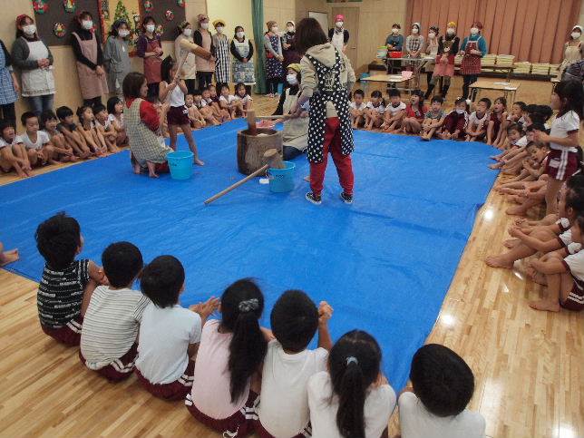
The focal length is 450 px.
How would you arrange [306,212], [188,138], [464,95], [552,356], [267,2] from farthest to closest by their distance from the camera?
[267,2] → [464,95] → [188,138] → [306,212] → [552,356]

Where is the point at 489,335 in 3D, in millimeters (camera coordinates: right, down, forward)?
(975, 578, 2209)

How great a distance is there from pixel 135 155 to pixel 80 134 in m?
1.06

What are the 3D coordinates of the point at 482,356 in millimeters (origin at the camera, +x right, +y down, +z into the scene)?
(886, 640, 2074)

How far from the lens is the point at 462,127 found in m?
5.67

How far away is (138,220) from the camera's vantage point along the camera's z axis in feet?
11.1

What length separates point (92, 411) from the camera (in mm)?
1788

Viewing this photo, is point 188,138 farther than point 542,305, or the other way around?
point 188,138

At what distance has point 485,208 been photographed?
12.3 feet

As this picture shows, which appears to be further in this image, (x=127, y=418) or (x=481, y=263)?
(x=481, y=263)

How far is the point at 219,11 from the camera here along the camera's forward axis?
26.9 ft

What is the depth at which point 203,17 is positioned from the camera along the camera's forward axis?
7.27 metres

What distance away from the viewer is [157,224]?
3.34 m

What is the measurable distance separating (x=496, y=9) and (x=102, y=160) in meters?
8.59

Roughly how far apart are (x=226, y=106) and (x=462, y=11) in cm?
611

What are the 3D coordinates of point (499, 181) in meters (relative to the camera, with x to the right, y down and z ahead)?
(2.00, -0.36, 4.32)

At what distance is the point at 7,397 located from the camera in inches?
73.0

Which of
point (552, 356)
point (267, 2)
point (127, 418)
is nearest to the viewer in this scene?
point (127, 418)

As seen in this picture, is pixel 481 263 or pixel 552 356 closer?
pixel 552 356

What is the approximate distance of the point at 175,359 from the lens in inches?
69.8

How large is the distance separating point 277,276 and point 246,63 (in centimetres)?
619

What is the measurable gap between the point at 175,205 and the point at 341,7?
946 centimetres

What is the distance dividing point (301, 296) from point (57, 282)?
1.20 m
